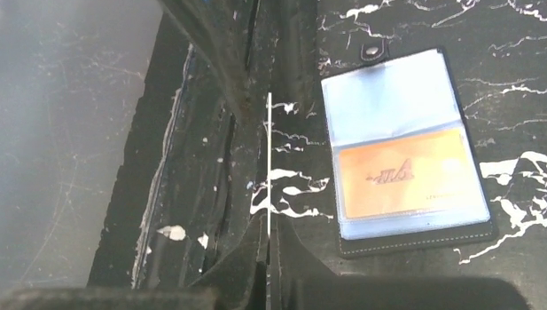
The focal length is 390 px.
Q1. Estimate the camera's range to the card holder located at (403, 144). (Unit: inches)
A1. about 11.0 inches

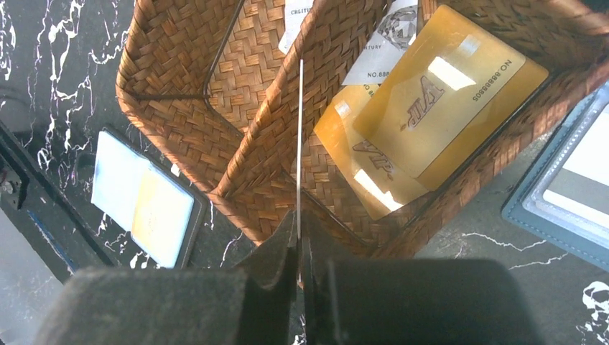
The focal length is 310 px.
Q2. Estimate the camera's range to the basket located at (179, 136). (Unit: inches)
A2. about 7.7 inches

